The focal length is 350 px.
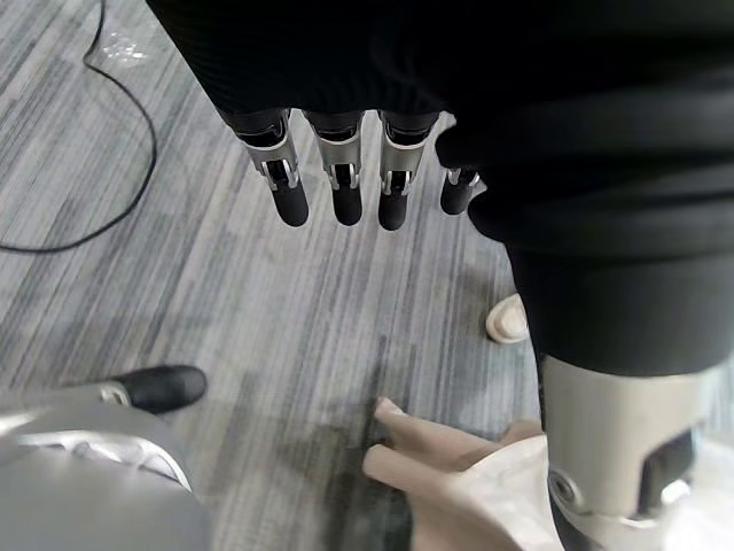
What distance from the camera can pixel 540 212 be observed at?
0.205 ft

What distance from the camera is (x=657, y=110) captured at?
0.05 m

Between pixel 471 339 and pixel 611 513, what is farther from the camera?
pixel 471 339

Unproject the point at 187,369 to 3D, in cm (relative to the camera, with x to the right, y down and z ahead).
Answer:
(-29.6, 13.0, 54.4)

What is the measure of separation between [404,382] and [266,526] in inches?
12.50

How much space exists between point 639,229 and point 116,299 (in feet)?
2.29

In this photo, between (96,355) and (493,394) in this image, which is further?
(493,394)

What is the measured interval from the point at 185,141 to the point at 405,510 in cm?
80.2

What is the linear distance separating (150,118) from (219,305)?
1.315 ft

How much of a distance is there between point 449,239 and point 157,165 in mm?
603

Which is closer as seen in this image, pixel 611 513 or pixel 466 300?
pixel 611 513

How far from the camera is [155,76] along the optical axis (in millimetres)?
706

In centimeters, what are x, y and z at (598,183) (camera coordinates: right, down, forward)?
(3.6, -1.7, 5.7)

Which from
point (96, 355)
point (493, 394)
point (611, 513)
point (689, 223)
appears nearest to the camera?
point (689, 223)

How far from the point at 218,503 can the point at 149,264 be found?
404 mm

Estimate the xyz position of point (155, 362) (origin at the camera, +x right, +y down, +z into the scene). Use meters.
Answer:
(-0.356, 0.122, 0.560)

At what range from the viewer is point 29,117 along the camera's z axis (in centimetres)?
62.0

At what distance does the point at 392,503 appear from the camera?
1.992 ft

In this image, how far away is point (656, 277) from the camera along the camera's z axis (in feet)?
0.20

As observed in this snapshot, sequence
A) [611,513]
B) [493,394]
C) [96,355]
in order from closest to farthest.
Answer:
[611,513] < [96,355] < [493,394]

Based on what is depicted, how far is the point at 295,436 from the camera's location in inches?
22.85

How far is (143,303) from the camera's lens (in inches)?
22.82

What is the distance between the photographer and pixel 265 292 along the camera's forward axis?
2.104 feet
